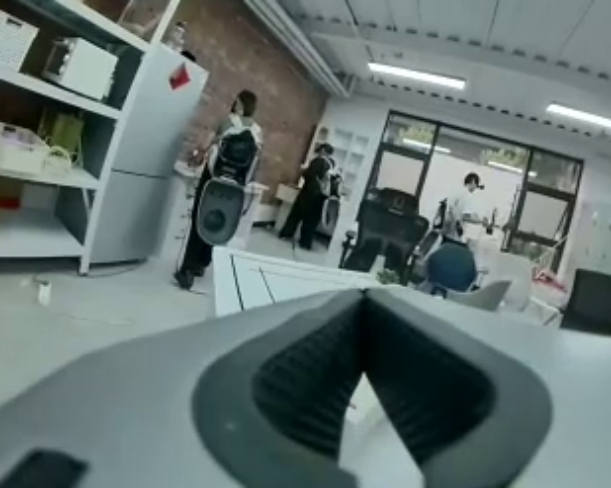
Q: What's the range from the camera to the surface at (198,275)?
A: About 242.1 cm.
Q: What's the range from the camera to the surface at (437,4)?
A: About 188.0 cm.
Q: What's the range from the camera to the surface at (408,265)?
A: About 218.6 cm.
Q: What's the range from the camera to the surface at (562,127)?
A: About 305.1 cm.
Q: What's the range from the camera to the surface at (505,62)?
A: About 213.6 cm.
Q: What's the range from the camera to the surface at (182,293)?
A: About 213.9 cm.
